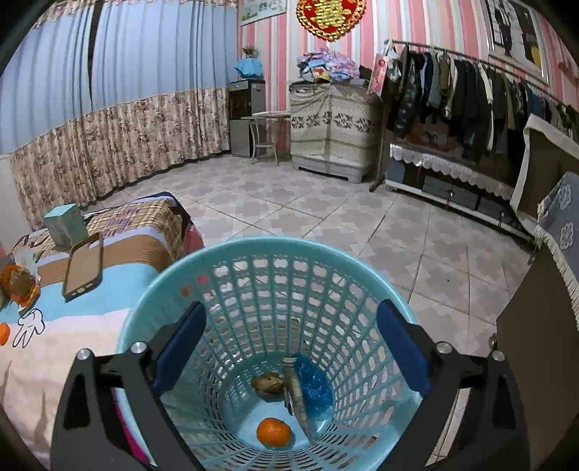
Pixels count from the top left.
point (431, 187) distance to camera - 1.52 meters
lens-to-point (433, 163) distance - 1.42 meters
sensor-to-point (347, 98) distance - 1.51 meters
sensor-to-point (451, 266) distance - 0.94 meters
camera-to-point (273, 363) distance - 0.34 meters
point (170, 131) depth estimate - 2.16 meters
